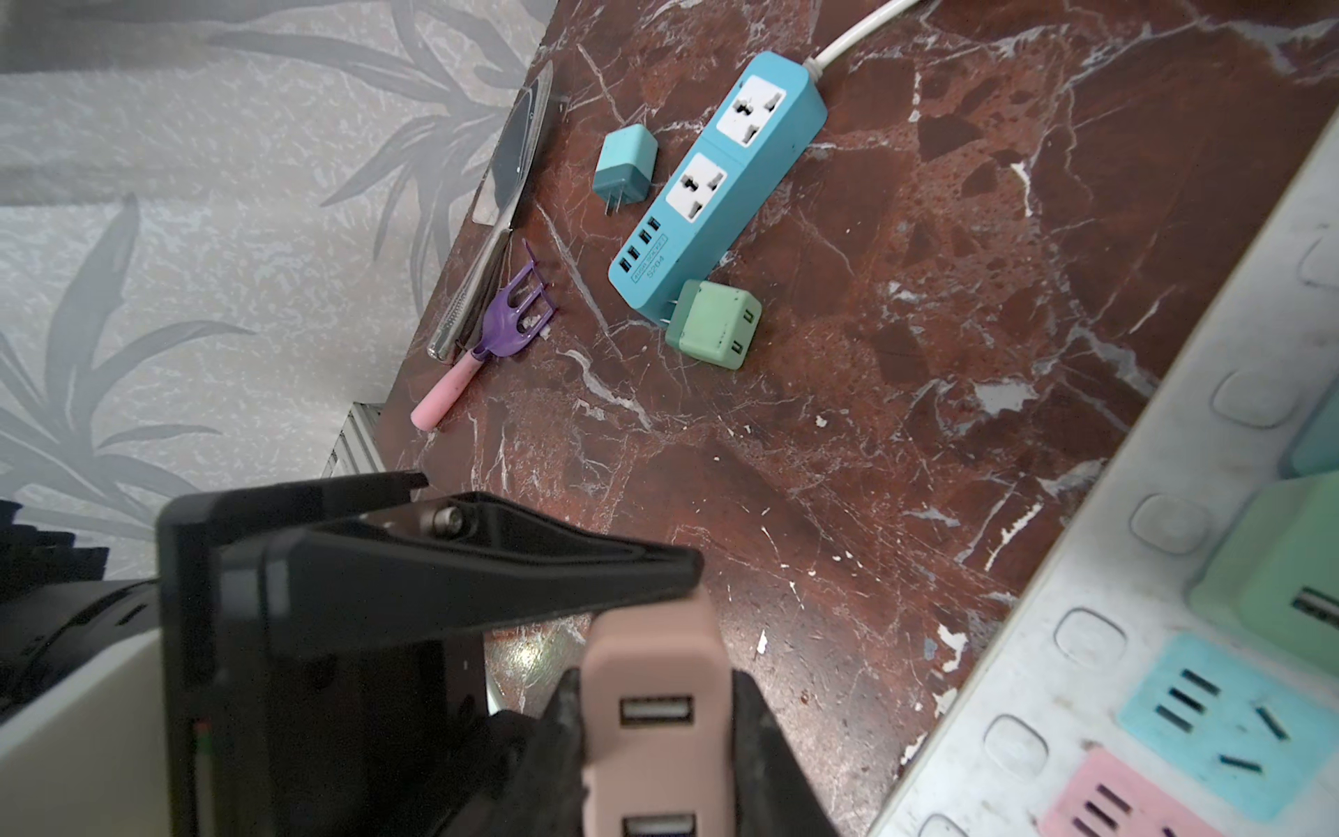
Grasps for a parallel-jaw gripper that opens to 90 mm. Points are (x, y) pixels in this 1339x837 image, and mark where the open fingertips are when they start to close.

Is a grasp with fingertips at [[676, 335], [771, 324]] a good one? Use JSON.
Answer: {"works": true}

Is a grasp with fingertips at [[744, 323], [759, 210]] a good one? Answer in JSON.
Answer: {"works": false, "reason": "finger_hits_object"}

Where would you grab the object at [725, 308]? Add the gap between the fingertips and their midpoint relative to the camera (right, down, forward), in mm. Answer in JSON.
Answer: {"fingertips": [[667, 361], [783, 292]], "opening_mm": 85, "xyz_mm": [43, -53, 294]}

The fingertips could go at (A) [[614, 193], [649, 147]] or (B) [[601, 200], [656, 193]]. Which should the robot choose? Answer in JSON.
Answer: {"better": "B", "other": "too_narrow"}

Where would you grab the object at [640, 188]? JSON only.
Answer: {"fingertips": [[599, 212], [665, 126]]}

